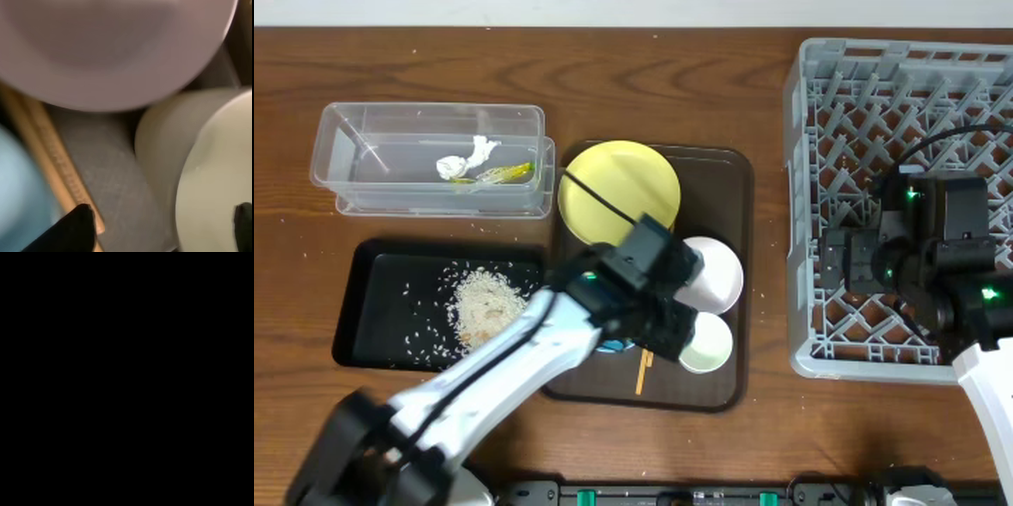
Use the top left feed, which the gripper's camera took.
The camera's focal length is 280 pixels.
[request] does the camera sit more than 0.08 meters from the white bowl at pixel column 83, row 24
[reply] Yes.
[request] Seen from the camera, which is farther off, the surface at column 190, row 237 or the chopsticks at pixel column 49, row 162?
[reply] The chopsticks at pixel column 49, row 162.
